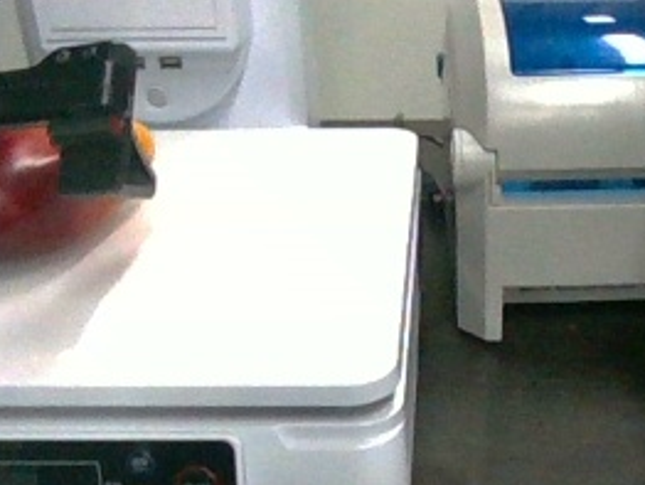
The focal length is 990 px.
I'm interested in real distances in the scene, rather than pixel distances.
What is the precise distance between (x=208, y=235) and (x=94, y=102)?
0.433 ft

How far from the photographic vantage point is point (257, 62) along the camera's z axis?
0.682 m

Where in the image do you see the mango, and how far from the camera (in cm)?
(8, 195), 43.1 cm

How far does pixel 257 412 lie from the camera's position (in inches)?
14.56

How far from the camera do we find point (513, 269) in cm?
52.4

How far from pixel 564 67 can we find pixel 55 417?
288mm

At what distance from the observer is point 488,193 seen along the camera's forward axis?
50.5 cm

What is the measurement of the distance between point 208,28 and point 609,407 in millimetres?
339

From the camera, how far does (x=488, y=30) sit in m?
0.514

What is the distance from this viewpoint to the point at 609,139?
19.15 inches

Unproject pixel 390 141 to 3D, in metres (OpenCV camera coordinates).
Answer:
(0.042, -0.059, 0.597)

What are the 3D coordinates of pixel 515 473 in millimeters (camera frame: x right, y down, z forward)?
(89, 106, 442)

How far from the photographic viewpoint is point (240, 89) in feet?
2.265

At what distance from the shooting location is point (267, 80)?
2.261 feet

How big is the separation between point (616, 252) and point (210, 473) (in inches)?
10.10
